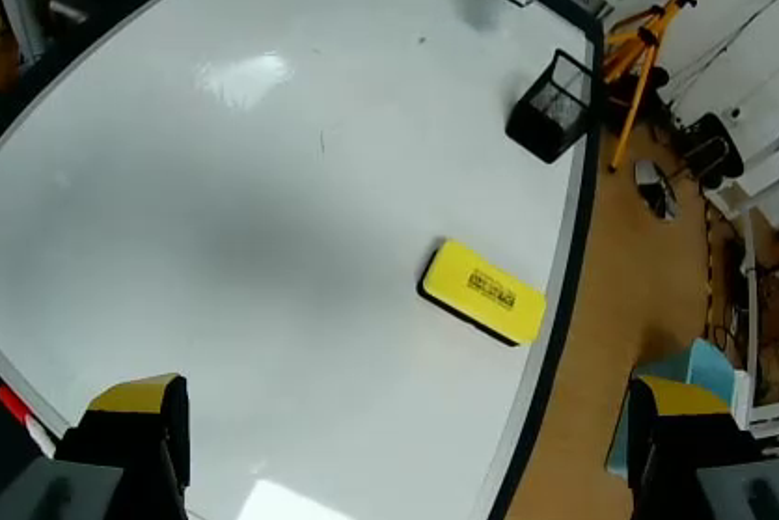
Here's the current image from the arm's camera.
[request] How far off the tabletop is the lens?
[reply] ~30.0 cm
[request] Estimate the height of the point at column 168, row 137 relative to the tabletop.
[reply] ~0.0 cm
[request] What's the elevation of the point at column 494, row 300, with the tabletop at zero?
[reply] ~2.8 cm
